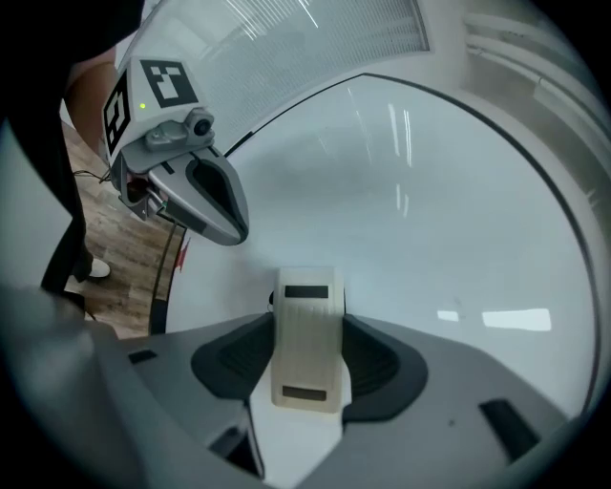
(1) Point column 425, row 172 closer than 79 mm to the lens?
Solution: No
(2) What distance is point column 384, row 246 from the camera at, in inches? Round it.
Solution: 5 in
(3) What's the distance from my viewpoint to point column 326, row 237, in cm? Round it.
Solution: 17 cm
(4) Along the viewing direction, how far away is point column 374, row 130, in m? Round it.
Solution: 0.20 m
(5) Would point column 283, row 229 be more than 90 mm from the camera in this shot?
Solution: Yes
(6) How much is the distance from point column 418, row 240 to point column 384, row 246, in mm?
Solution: 34 mm
